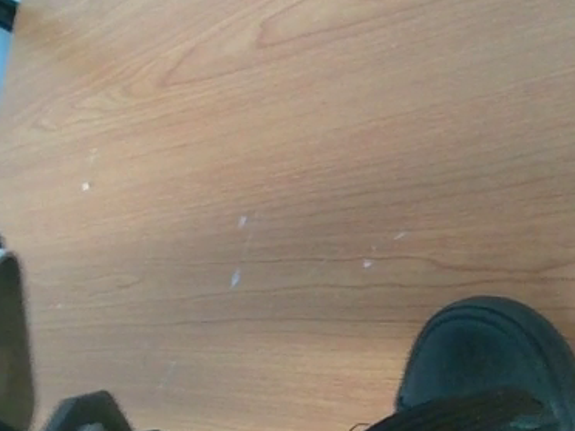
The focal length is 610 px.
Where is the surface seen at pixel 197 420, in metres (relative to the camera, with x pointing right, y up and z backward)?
(-0.058, -0.132, -0.384)

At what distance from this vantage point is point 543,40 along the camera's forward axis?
307mm

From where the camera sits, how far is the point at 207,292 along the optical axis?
0.41m

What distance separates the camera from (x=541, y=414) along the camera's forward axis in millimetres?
219

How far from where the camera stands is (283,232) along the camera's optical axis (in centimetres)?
38.2

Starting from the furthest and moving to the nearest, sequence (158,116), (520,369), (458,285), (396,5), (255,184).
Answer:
1. (158,116)
2. (255,184)
3. (396,5)
4. (458,285)
5. (520,369)

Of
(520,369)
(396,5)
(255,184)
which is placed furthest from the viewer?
(255,184)

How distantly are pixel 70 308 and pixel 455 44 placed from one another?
1.208 ft

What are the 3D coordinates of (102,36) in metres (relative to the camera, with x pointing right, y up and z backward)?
(-0.177, 0.172, -0.604)

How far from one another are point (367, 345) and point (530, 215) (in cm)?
10.8

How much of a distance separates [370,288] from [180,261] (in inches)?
6.42

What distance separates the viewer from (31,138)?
2.108 ft

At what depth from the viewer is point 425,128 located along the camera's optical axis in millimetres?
336

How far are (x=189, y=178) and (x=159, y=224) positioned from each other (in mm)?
42

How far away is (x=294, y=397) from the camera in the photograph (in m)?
0.34

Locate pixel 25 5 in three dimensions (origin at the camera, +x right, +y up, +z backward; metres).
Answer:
(-0.311, 0.248, -0.748)

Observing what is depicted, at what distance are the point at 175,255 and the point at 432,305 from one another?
209 millimetres

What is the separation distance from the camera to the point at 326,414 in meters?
0.33

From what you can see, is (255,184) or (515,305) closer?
(515,305)

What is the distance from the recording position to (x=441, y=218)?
31.5 cm

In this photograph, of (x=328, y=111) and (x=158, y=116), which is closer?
(x=328, y=111)

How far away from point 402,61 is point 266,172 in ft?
0.37

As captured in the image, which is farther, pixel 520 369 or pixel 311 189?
pixel 311 189
